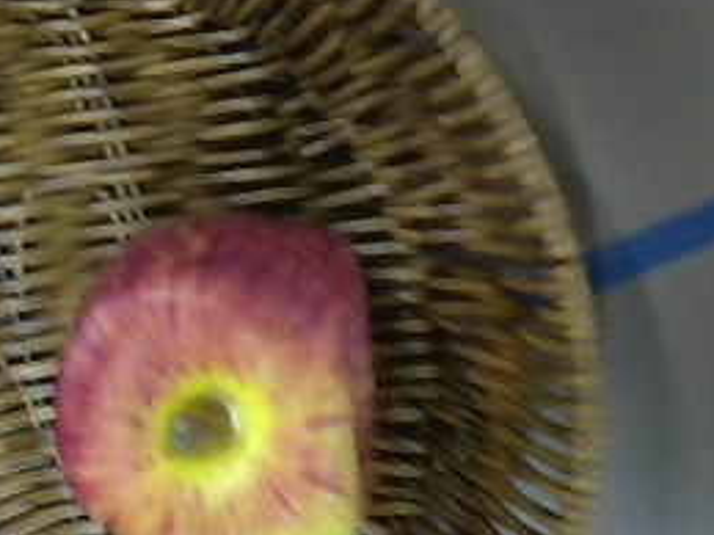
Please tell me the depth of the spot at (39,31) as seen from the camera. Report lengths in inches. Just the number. 10.7
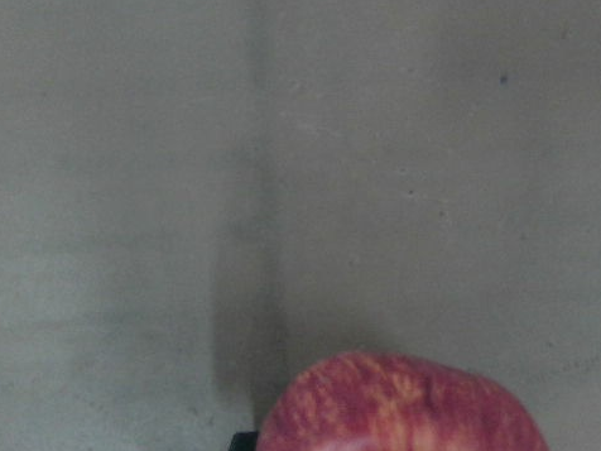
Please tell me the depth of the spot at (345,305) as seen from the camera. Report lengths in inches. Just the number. 5.8
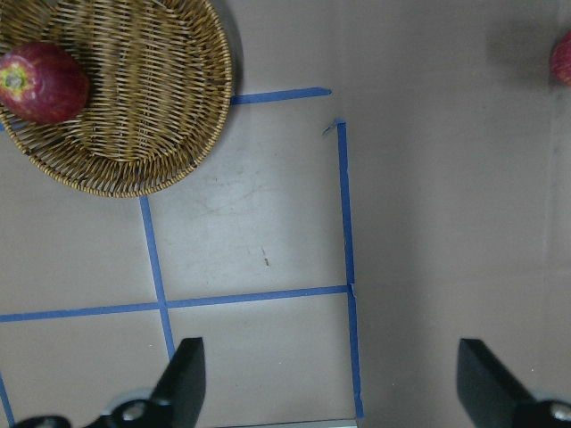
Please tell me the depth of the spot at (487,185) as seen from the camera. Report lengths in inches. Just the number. 19.1
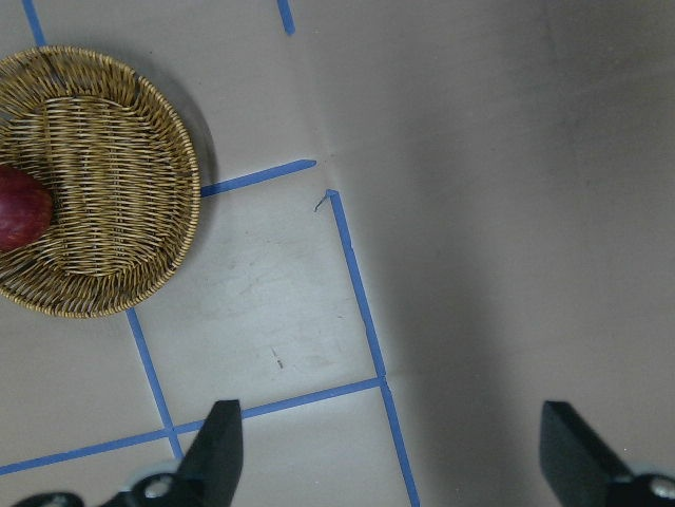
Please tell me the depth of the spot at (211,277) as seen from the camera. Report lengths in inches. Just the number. 19.5
